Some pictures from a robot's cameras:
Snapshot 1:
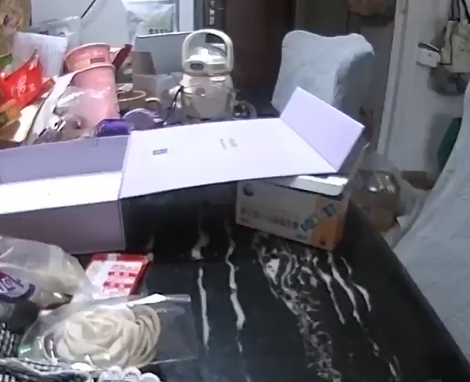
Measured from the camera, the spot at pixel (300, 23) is 151.5 inches away.
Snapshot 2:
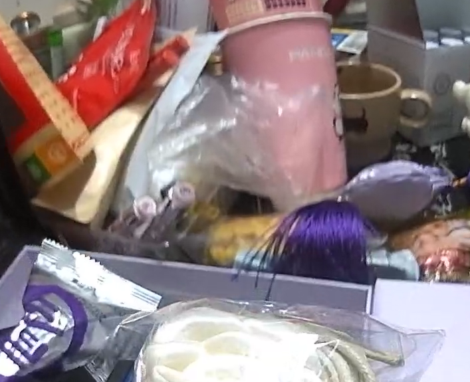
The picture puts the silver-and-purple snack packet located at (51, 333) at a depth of 5.5 inches.
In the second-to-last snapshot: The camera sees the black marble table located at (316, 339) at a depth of 12.1 inches.
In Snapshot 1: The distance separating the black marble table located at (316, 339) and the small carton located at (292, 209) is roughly 6.1 inches.
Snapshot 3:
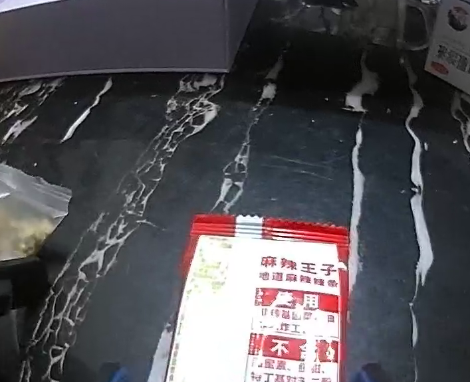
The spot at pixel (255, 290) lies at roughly 5.1 inches from the camera.
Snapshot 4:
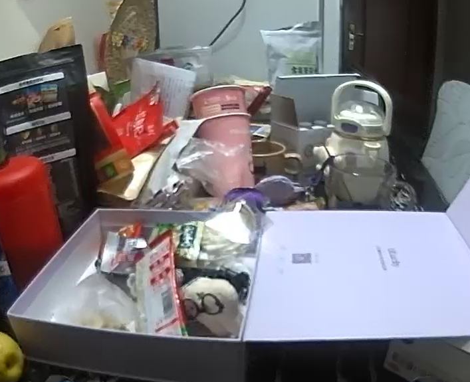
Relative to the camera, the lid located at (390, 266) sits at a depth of 14.0 inches.
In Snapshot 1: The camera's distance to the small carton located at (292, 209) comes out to 16.9 inches.
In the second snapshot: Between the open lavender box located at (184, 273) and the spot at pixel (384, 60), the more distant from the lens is the spot at pixel (384, 60).
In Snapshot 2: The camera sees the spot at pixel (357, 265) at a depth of 7.4 inches.
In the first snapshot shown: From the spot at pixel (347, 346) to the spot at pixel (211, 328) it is 4.4 inches.
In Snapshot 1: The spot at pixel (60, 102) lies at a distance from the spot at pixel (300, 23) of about 147.3 inches.
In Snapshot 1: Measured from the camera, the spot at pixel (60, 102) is 22.5 inches away.
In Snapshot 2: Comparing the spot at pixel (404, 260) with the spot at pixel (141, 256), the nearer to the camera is the spot at pixel (404, 260).
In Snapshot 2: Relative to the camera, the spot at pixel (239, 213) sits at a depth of 9.4 inches.
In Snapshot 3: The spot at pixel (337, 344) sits 4.5 inches from the camera.
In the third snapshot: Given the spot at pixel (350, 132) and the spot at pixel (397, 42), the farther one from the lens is the spot at pixel (397, 42).
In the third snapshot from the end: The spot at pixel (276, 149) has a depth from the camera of 9.0 inches.
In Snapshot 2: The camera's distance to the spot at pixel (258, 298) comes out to 7.9 inches.
